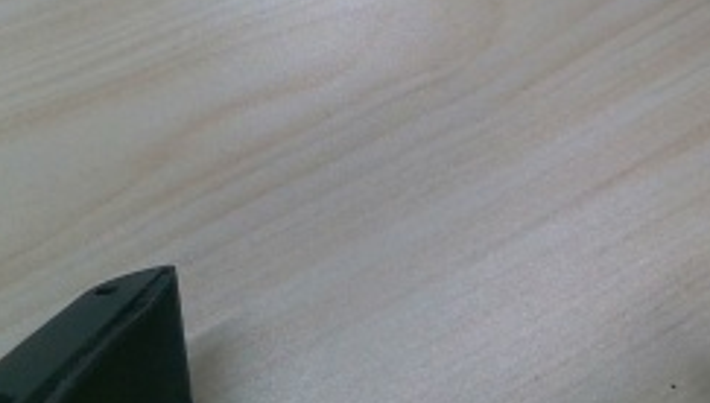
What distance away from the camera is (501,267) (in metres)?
0.114

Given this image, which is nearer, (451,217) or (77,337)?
(77,337)

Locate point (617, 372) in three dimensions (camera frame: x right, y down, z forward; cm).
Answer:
(4.5, 2.9, 10.3)

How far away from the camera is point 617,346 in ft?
0.344

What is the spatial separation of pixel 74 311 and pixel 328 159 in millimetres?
64

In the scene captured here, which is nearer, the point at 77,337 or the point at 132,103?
the point at 77,337

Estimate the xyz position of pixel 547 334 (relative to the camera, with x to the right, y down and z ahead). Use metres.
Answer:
(0.034, 0.023, 0.107)

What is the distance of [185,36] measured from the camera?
15.1 cm

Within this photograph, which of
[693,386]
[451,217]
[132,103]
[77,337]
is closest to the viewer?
[77,337]

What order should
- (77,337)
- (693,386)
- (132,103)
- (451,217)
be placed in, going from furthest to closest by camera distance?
(132,103), (451,217), (693,386), (77,337)

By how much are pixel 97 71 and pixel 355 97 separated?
5.8 centimetres

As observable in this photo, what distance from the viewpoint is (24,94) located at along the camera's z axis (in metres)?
0.144

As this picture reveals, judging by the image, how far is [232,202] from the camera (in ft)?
0.412

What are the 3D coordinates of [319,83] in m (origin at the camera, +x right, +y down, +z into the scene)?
(-0.007, -0.025, 0.141)

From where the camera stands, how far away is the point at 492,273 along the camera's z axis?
4.49 inches

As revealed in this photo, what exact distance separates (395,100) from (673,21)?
68 mm

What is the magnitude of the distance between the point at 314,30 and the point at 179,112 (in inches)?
1.42

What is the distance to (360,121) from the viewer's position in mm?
135

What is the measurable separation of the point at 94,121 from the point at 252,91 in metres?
0.033

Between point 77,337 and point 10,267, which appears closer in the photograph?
point 77,337

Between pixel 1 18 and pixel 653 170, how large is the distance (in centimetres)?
15.0

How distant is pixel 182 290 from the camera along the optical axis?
0.116 metres

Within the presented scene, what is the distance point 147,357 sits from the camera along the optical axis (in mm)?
79
